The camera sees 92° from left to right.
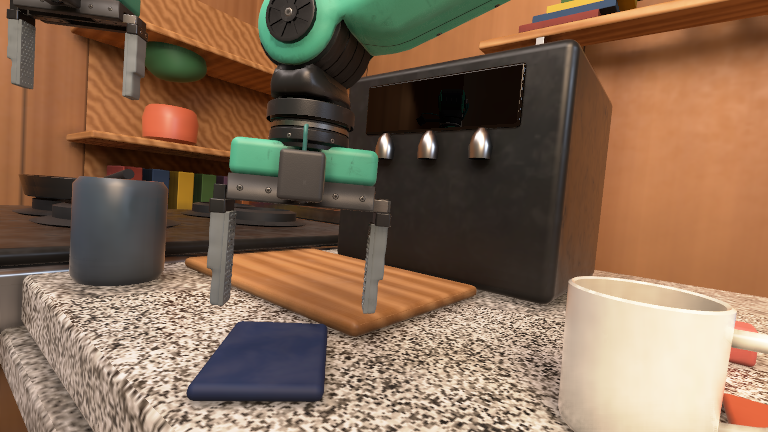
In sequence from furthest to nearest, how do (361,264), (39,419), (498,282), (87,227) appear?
(361,264), (498,282), (87,227), (39,419)

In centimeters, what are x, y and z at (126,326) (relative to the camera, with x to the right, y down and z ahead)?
(-24.9, 10.7, 35.7)

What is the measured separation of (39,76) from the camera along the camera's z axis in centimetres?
121.8

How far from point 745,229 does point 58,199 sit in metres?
2.011

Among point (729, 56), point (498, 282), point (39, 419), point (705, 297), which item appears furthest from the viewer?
point (729, 56)

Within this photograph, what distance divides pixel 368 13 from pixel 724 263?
156.4 cm

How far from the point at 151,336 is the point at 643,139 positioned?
1.644 m

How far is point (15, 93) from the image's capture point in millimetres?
1178

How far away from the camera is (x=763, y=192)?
1.197m

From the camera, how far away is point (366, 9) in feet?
0.826

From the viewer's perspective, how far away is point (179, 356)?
30.5 centimetres

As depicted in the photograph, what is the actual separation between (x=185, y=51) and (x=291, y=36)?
133.1cm

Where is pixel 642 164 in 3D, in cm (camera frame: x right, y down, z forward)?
(97.8, -19.5, 139.8)

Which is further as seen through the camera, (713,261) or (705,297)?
(713,261)

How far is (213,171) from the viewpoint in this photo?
5.578 feet

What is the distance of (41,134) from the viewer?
1235 millimetres

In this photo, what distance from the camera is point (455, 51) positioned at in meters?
1.890

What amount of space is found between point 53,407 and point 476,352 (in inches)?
15.51

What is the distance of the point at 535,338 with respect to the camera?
416 mm

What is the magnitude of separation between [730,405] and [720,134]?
4.552ft

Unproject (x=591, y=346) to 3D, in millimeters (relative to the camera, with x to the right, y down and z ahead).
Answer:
(129, 81, 230)

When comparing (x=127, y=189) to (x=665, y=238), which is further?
(x=665, y=238)

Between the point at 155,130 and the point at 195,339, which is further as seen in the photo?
the point at 155,130
